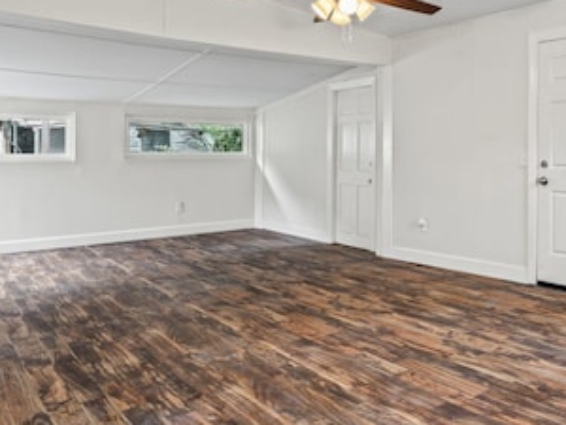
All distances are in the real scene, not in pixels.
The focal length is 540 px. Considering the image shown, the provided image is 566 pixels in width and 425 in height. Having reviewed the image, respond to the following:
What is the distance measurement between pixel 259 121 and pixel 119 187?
2213mm

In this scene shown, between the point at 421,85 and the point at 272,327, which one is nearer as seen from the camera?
the point at 272,327

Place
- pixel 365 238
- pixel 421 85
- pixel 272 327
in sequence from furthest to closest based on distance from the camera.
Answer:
pixel 365 238, pixel 421 85, pixel 272 327

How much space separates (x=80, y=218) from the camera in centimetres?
755

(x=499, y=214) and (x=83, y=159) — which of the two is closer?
(x=499, y=214)

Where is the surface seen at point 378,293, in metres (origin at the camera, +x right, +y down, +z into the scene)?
(0.81, 0.67, 4.41)

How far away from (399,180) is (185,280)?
238 cm

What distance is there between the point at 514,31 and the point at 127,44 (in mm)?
3527

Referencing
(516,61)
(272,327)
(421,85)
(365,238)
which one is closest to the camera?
(272,327)

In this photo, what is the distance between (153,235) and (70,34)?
3.51m

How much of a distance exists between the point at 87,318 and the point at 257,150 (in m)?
4.84

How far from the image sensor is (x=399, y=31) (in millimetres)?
5473

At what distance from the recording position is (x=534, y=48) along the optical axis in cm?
424

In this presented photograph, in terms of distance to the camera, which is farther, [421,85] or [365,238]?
[365,238]

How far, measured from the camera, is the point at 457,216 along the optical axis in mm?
5091

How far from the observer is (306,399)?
257cm

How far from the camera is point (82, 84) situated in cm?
658

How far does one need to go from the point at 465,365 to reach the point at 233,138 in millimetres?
6411

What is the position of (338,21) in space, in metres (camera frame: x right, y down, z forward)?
(0.38, -1.28, 3.53)

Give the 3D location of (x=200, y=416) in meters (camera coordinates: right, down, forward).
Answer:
(-0.32, 0.87, 2.49)

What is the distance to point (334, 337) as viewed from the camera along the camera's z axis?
3.43 meters

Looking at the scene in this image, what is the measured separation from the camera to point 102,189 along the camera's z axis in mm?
7650

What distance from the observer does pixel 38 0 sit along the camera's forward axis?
13.3ft
